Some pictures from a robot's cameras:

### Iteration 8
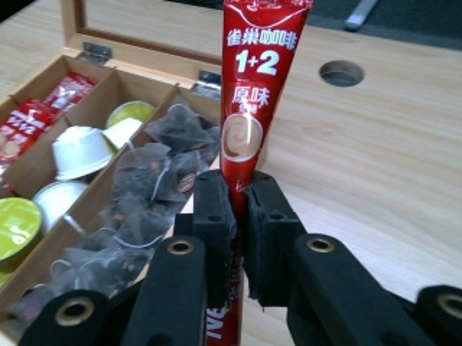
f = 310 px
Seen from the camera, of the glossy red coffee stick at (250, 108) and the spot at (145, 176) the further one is the spot at (145, 176).

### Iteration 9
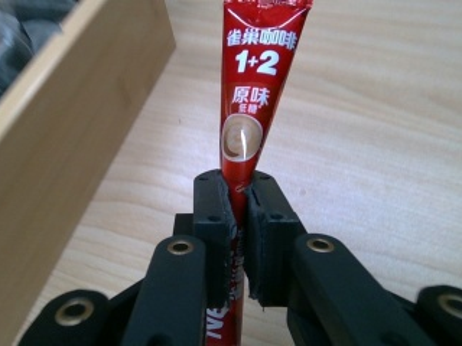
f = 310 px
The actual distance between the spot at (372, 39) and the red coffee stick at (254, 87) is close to 18.3 centimeters.
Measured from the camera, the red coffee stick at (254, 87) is 8.6 centimeters away.
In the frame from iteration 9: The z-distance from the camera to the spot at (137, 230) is 17.3 centimeters.
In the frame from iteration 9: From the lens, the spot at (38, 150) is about 13.6 centimeters away.

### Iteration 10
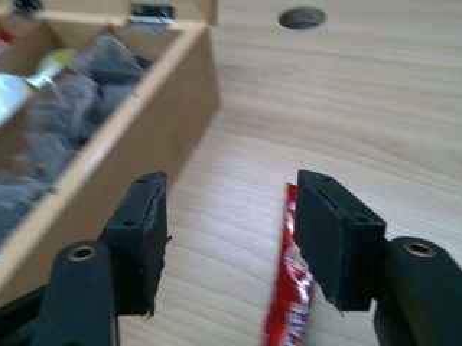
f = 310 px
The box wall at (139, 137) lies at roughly 17.3 centimeters from the camera.
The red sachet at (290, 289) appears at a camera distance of 16.3 centimeters.
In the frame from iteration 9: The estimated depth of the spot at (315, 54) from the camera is 22.5 centimeters.
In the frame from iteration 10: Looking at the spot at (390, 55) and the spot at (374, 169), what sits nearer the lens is the spot at (374, 169).
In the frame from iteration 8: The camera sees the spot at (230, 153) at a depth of 9.5 centimeters.
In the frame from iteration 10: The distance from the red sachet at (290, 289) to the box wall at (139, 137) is 11.5 centimeters.
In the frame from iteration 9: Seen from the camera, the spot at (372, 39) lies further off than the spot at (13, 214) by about 9.7 centimeters.
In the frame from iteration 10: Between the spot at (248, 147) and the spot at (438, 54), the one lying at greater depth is the spot at (438, 54).
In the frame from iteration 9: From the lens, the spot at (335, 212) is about 17.1 centimeters away.
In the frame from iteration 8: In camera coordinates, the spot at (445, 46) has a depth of 139.7 centimeters.
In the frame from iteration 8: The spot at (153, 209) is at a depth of 21.5 centimeters.
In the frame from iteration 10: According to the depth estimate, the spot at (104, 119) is 18.9 centimeters from the camera.
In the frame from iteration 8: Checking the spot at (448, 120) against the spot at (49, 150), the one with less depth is the spot at (49, 150).
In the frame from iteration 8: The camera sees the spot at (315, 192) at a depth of 28.2 centimeters.
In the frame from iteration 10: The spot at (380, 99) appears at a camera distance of 25.6 centimeters.
